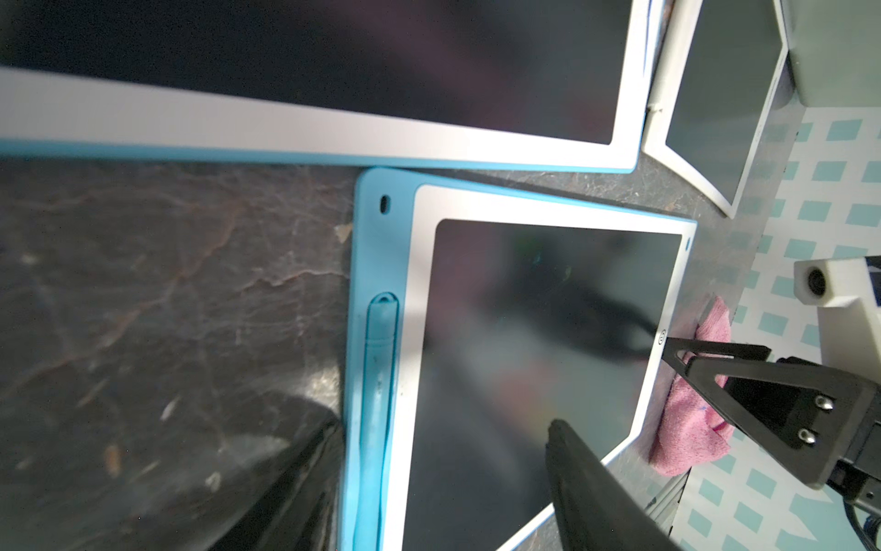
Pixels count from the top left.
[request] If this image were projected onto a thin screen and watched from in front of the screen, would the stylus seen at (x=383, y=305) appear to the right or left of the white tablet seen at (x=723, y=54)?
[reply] left
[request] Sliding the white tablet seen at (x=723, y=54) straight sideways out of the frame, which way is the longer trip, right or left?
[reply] left
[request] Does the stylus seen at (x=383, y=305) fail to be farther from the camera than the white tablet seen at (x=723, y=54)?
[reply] yes
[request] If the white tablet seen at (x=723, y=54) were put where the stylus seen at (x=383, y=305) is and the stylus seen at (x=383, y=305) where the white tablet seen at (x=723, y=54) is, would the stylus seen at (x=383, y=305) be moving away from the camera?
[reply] yes
